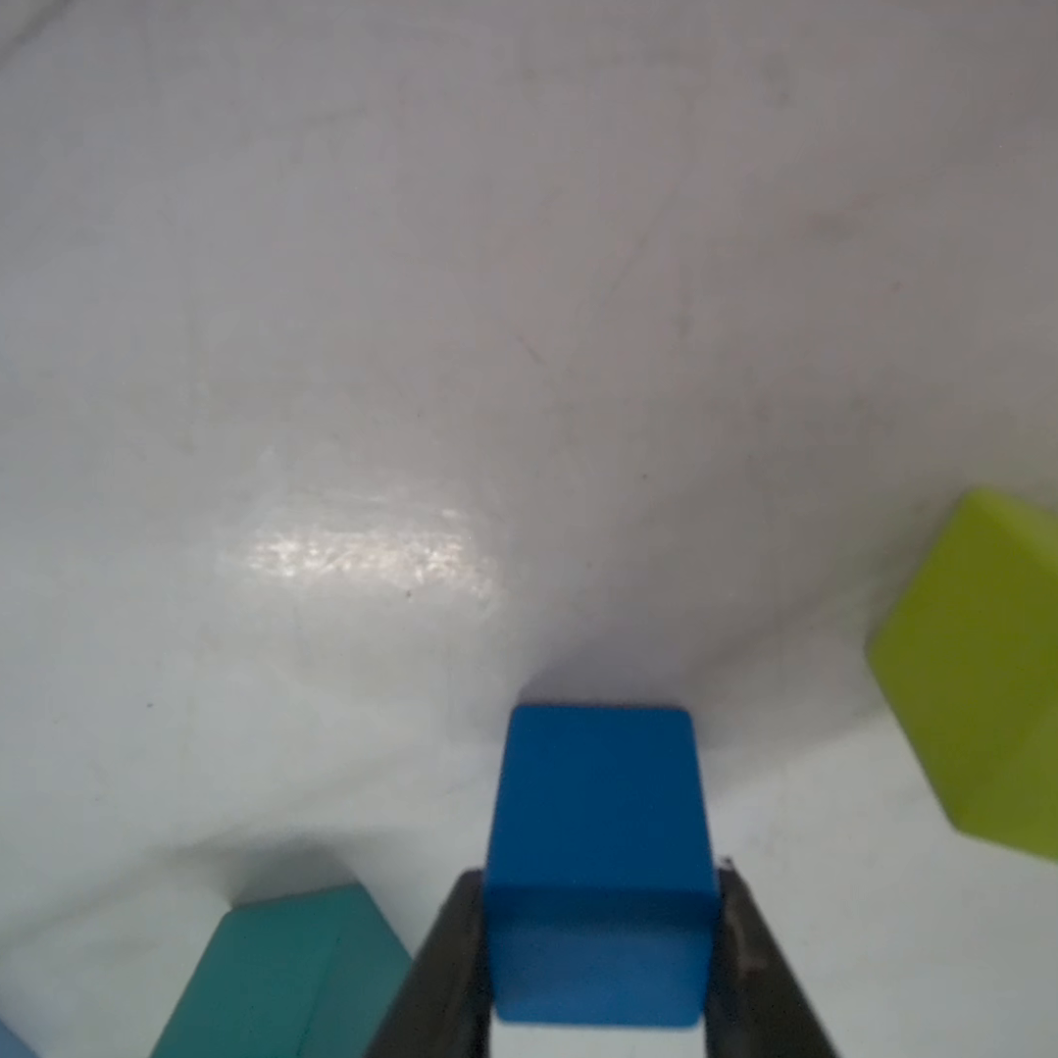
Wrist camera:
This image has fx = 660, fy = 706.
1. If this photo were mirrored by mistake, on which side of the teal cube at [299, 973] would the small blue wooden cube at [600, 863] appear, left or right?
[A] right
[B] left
[B] left
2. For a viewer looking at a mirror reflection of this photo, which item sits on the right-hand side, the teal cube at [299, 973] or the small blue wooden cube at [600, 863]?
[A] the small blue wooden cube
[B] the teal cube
[B] the teal cube
